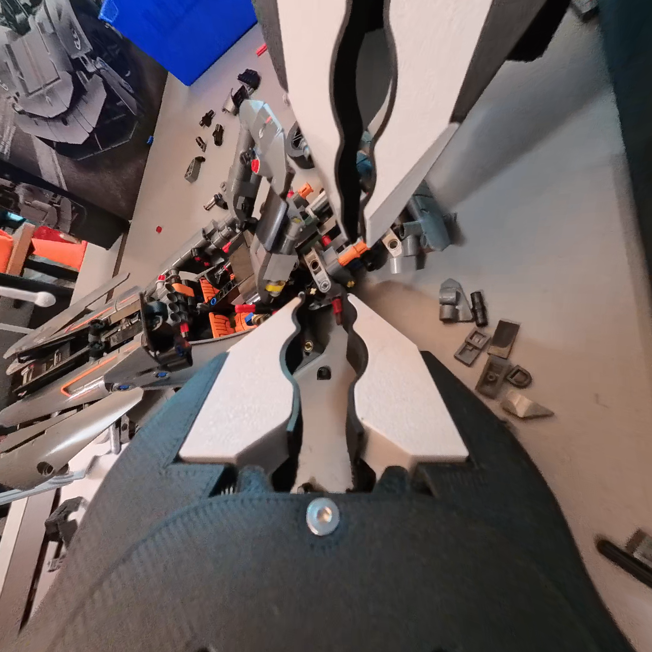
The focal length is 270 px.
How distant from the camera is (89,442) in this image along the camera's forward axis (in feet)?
0.514

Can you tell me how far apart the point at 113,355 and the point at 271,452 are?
0.146 metres

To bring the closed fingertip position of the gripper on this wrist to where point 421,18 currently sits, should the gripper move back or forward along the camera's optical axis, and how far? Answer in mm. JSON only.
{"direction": "back", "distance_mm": 82}

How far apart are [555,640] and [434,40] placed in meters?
0.121

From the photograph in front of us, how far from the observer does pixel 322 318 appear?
0.179 metres

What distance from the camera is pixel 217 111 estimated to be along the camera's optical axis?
0.329m

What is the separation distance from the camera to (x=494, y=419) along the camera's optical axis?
71mm

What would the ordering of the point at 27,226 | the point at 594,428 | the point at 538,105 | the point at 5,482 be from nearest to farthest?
the point at 594,428, the point at 538,105, the point at 5,482, the point at 27,226

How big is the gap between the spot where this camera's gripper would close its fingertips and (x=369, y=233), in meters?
0.042

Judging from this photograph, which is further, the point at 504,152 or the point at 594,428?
the point at 504,152

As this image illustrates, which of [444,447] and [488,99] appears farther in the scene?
[488,99]

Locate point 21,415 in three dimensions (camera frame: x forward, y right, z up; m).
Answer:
(0.164, -0.183, -0.054)

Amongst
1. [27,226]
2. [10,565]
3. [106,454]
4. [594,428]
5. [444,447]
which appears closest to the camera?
[444,447]

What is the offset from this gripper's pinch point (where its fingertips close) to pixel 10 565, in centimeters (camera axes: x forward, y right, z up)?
(20.7, -41.4, -33.0)

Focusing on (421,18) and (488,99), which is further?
(488,99)

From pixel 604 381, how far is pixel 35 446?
28.3 cm

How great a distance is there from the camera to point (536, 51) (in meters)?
0.084

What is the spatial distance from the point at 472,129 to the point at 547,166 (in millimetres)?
48

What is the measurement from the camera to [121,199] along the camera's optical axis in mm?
394

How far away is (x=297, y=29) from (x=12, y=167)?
1.368ft

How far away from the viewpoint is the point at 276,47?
91mm

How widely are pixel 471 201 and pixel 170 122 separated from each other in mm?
471

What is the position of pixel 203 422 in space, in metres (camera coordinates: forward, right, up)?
(0.070, -0.032, -0.025)

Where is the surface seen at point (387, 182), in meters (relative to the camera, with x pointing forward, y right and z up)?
(0.103, 0.023, 0.054)

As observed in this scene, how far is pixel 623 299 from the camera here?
10.4 centimetres

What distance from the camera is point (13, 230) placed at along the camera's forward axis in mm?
1295

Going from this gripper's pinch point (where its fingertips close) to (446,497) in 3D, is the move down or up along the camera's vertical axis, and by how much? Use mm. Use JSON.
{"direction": "down", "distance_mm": 50}
